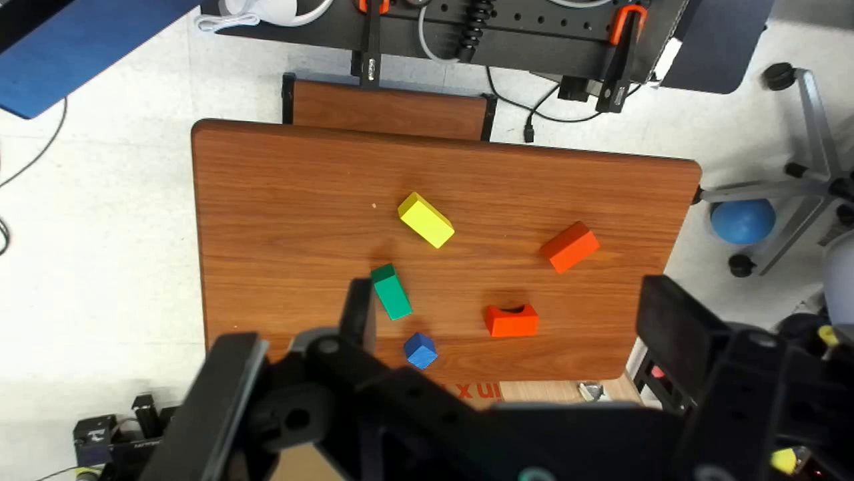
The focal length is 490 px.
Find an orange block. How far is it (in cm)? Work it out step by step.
Location: (571, 246)
Opposite edges: (549, 261), (593, 231)
Apparent span = √((593 − 549)² + (261 − 231)²) = 53 px
True span ≈ 6.4 cm
Depth = focal length × true span ÷ apparent span = 490 × 6.4 ÷ 53 = 59.2 cm
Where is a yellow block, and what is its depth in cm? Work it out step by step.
Location: (428, 222)
Opposite edges: (403, 201), (448, 240)
Apparent span = √((448 − 403)² + (240 − 201)²) = 60 px
True span ≈ 6.8 cm
Depth = focal length × true span ÷ apparent span = 490 × 6.8 ÷ 60 = 55.5 cm
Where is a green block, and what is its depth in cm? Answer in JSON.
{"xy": [393, 294], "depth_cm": 56.8}
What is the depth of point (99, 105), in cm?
112.7
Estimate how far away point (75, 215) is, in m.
1.230
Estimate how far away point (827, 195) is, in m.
1.581
